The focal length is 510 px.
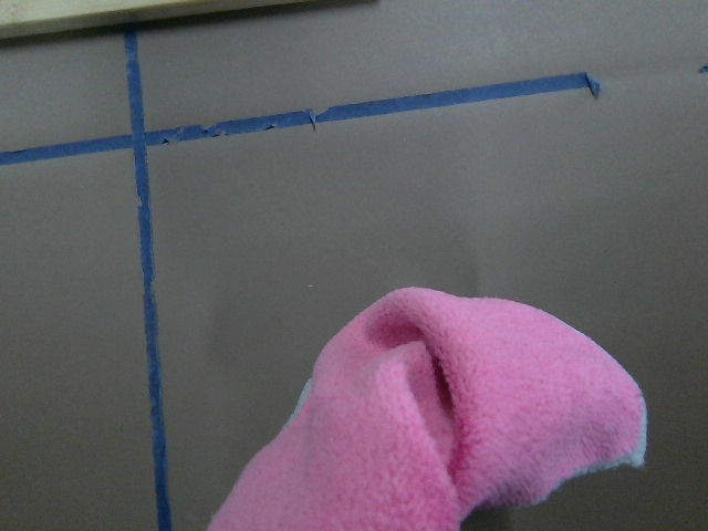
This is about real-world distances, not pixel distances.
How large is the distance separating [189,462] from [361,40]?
295 millimetres

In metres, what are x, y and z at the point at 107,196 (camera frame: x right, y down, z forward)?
(-0.167, -0.045, 0.345)

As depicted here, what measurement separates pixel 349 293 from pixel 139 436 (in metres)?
0.166

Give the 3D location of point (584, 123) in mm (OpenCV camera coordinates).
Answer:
(141, -87, 315)

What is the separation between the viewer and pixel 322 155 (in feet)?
1.084

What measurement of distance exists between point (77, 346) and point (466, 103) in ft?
0.985

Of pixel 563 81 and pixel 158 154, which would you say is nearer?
pixel 563 81

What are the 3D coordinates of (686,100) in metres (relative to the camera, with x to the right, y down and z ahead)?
(0.201, -0.099, 0.309)

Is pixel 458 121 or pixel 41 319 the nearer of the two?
pixel 458 121

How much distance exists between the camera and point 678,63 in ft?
1.019

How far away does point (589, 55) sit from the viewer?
1.038 ft

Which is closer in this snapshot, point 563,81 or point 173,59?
point 563,81

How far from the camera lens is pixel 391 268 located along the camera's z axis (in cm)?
32.3

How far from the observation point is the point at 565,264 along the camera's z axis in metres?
0.312

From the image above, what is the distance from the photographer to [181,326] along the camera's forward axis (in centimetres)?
33.5

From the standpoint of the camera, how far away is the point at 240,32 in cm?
34.0

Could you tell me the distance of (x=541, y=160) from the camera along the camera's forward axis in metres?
0.316

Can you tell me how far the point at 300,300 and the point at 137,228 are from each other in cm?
12.0

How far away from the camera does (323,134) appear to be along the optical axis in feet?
1.086

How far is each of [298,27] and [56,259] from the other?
0.737 feet

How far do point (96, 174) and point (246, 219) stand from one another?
4.30 inches
